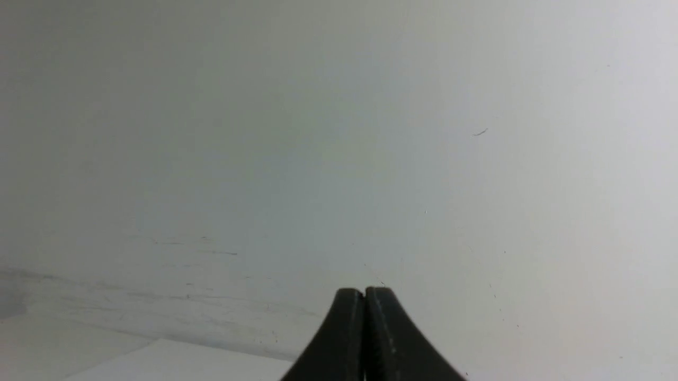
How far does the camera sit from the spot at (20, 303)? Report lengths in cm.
60
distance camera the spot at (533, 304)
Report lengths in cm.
49
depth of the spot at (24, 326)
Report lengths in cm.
58
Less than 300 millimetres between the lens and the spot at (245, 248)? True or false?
False
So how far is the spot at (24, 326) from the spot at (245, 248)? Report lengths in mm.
294
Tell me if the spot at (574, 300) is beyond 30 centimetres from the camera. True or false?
True
